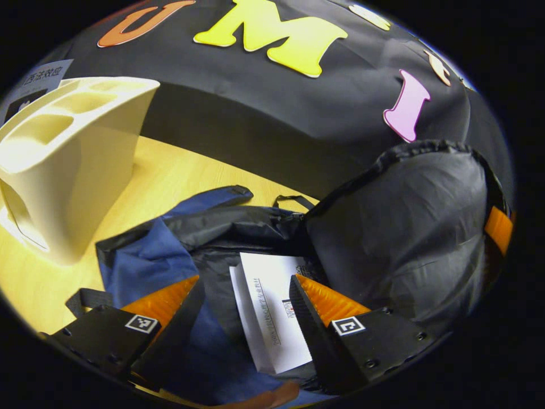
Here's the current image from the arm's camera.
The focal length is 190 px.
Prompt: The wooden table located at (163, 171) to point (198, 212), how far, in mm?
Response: approx. 175 mm

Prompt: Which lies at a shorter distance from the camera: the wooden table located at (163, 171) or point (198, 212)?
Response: point (198, 212)

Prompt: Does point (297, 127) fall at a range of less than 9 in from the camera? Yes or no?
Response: no

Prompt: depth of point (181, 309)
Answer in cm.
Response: approx. 8.1 cm

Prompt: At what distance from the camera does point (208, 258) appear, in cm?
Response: approx. 18.4 cm

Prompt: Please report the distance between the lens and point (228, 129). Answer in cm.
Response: approx. 39.0 cm

